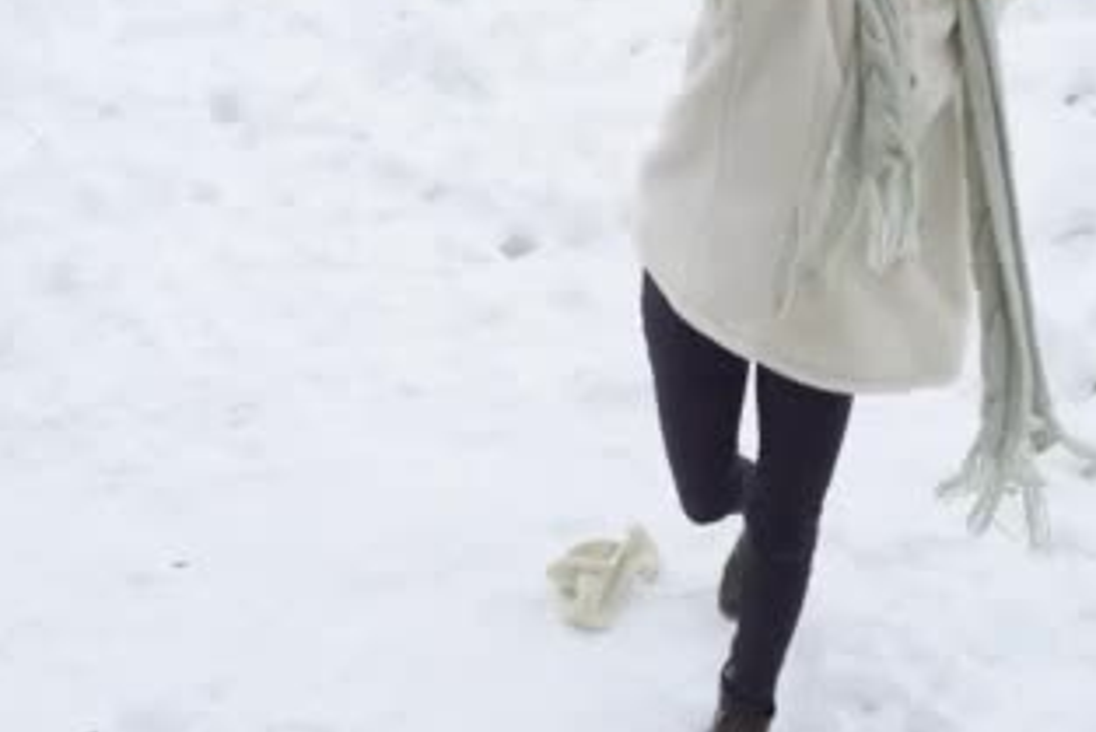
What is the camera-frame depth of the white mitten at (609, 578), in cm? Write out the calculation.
Opposite edges: (554, 594), (659, 556)
True span parallel to the image plane ≈ 22.9 cm
Apparent span = √((659 - 554)² + (594 - 556)²) = 112 px
Focal length ≈ 1420 px
Distance = focal length · true span / apparent span = 1420 · 22.9 / 112 = 290.3 cm
